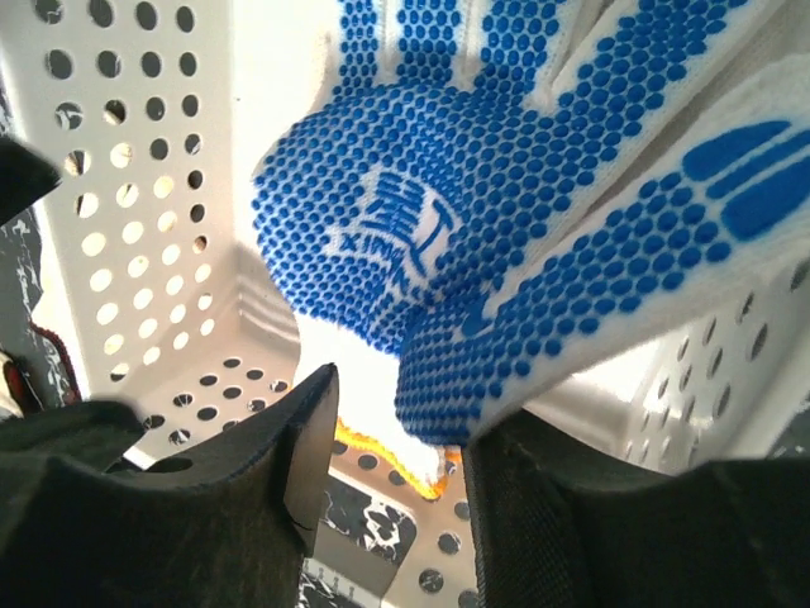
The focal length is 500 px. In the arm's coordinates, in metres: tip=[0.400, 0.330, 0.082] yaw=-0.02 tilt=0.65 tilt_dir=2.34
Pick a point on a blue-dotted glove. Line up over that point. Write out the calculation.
Blue-dotted glove: at (418, 205)
Where the gripper would land: (408, 364)
Error right in the picture ≈ 0.001 m
Error up in the picture ≈ 0.049 m
Picture right, in the arm's axes = (cos(yaw), sin(yaw)) = (cos(-0.02), sin(-0.02)) = (1.000, -0.020)
Picture up, in the arm's axes = (-sin(yaw), cos(yaw)) = (0.020, 1.000)
Move = error right × picture right + error up × picture up = 0.001 × (1.000, -0.020) + 0.049 × (0.020, 1.000) = (0.002, 0.049) m
Target = tip + move = (0.400, 0.330) + (0.002, 0.049) = (0.402, 0.379) m
Length of the move = √(0.002² + 0.049²) = 0.049 m
Lined up to begin with (within 0.02 m)? 0.049 ≥ 0.02, so no
